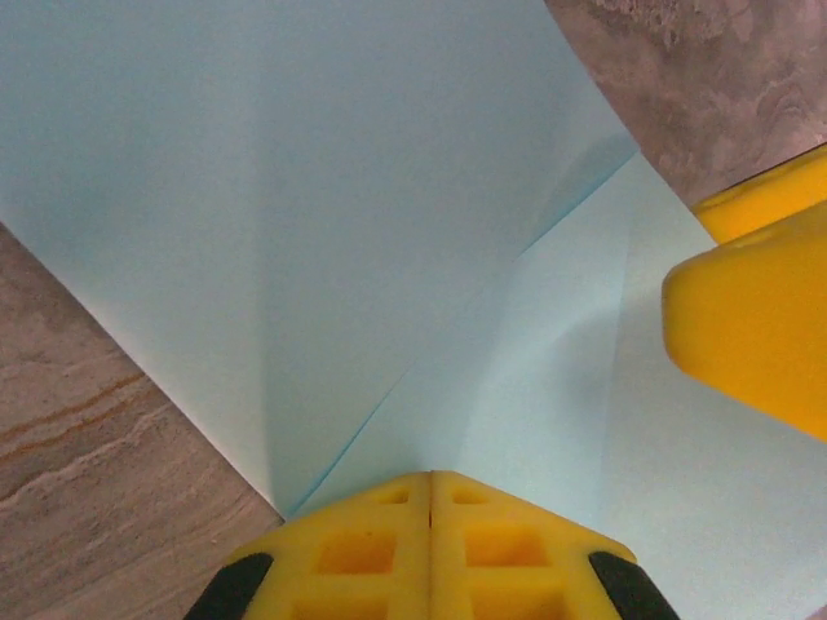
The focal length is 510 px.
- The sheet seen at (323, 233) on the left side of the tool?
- yep
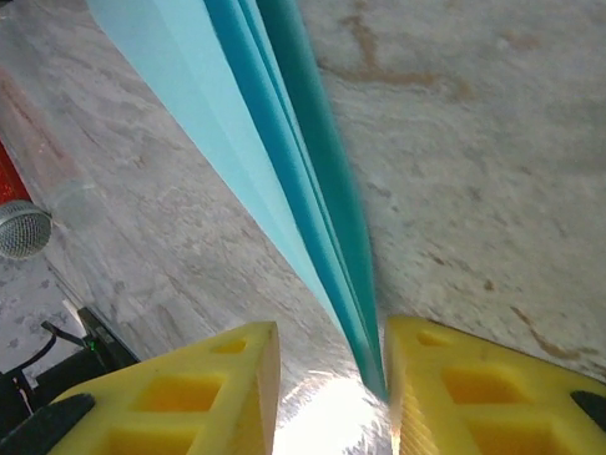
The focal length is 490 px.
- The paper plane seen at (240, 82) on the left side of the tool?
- yep
